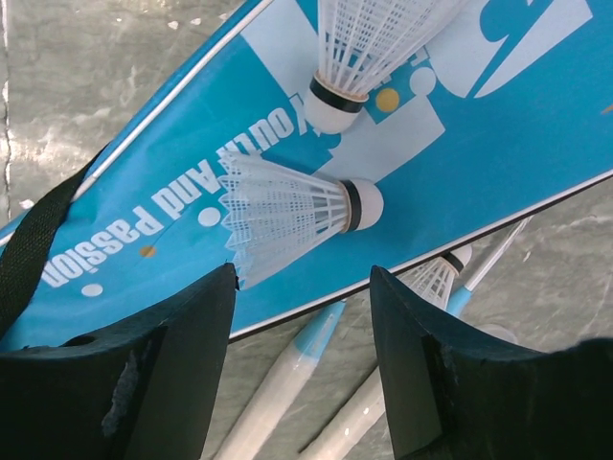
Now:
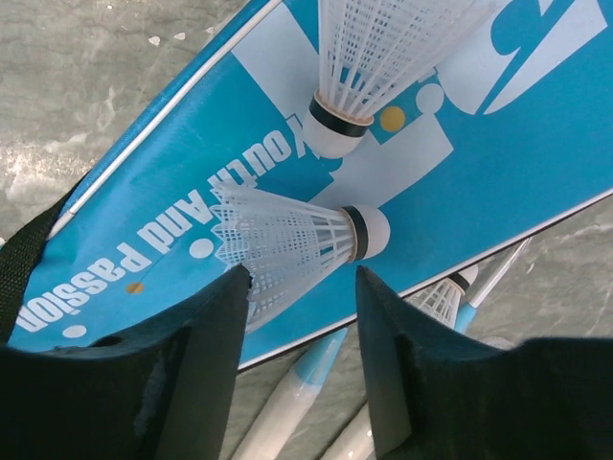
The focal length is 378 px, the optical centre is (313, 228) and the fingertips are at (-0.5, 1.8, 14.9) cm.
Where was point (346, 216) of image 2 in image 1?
[342, 187]
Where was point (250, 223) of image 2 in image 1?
[254, 194]
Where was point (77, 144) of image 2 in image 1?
[101, 117]
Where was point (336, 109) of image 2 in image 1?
[333, 86]
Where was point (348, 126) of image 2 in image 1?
[344, 101]
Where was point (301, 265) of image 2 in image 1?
[297, 234]
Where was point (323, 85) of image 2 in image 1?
[321, 65]
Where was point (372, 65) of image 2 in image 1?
[364, 44]
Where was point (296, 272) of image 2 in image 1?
[293, 240]
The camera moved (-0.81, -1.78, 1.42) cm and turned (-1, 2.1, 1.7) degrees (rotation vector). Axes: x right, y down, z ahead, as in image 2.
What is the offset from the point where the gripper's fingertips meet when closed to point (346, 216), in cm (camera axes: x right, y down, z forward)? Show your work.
In image 1: (342, 187)
Lens distortion: small
Corrected for the turn = (342, 187) rotated by (1, -2.1, -1.7) degrees = (327, 180)
Parallax in y = 180 - 216 = -36 px
Pixels from centre = 180 - 228 = -48 px
Depth = (focal length · move down - pixels from centre · move ahead) / parallax = (378 · (-1.78) - (-48) · 1.42) / (-36) = (-672.84 - (-68.16)) / (-36) = -604.68 / (-36) = 16.8 cm
Right of the camera = (x - centre x) · depth / focal length = (346 - 313) · 16.8 / 378 = 1.5 cm
Down from the camera = (y - centre y) · depth / focal length = (216 - 228) · 16.8 / 378 = -0.5 cm
Offset = (right, down, depth) - fingertips = (1.5, -0.5, 16.8) - (-0.5, 1.8, 14.9) = (2.0, -2.3, 1.9) cm
Between the fingers? no
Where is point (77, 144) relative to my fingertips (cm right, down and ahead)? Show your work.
In image 1: (101, 117)
Lens distortion: small
Corrected for the turn = (101, 117) rotated by (1, -2.1, -1.7) degrees = (78, 114)
Parallax in y = 114 - 144 = -30 px
Pixels from centre = 114 - 228 = -114 px
Depth = (focal length · move down - pixels from centre · move ahead) / parallax = (378 · (-1.78) - (-114) · 1.42) / (-30) = (-672.84 - (-161.88)) / (-30) = -510.96 / (-30) = 17.0 cm
Right of the camera ≈ -10.8 cm
Down from the camera ≈ -3.8 cm
Offset = (right, down, depth) - fingertips = (-10.8, -3.8, 17.0) - (-0.5, 1.8, 14.9) = (-10.3, -5.6, 2.1) cm
Between the fingers? no
